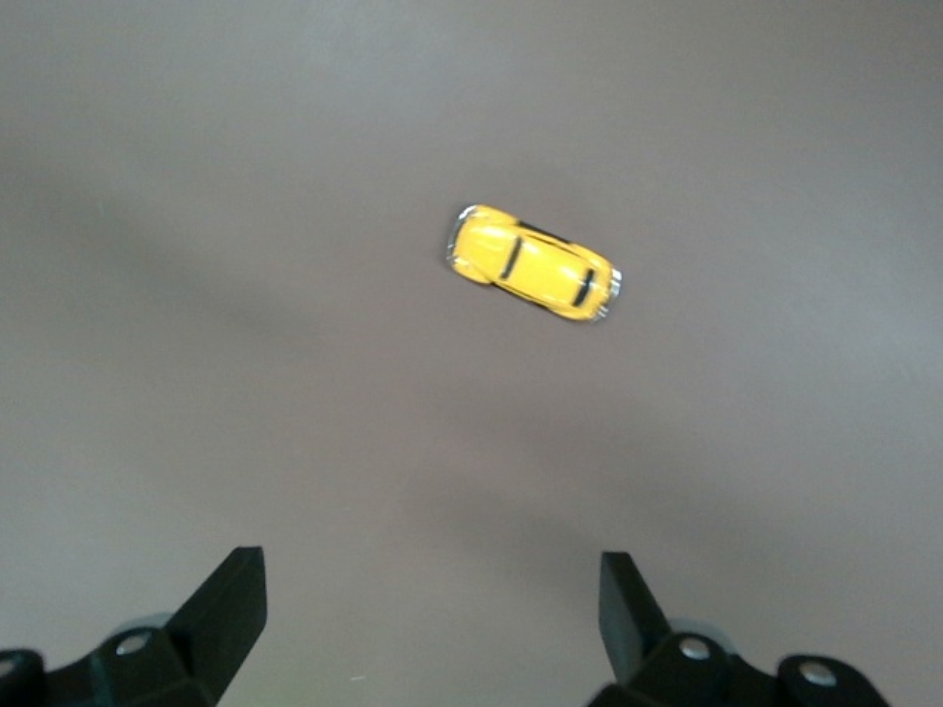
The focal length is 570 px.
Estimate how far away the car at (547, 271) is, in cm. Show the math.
Physical size: about 11.0 cm
Endpoints: (453, 231), (610, 299)
Apparent size = sqrt((610 - 453)^2 + (299 - 231)^2) = 171 px
Distance from the camera = focal length * physical size / apparent size = 570 * 11.0 / 171 = 36.7 cm
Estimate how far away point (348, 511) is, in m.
0.428
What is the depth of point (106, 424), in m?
0.423
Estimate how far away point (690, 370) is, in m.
0.391
